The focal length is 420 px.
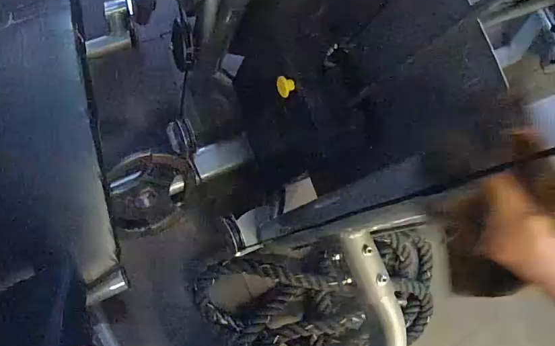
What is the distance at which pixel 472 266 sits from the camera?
393 millimetres

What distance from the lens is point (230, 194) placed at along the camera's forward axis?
1.235 m

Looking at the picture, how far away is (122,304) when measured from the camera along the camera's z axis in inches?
45.41

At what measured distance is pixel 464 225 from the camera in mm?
336

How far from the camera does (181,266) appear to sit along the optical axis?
1.227m

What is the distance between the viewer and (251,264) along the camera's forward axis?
4.043ft

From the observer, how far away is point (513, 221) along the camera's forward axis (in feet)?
0.984
